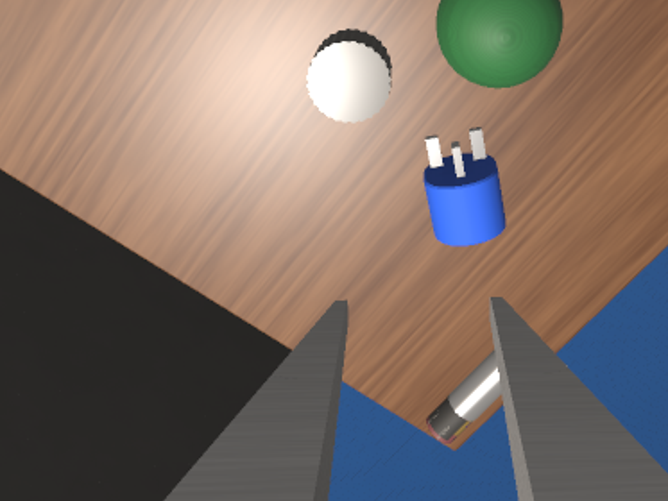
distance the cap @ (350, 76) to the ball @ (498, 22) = 76 mm.
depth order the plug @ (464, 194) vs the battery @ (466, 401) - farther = The battery.
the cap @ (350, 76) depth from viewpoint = 361 mm.
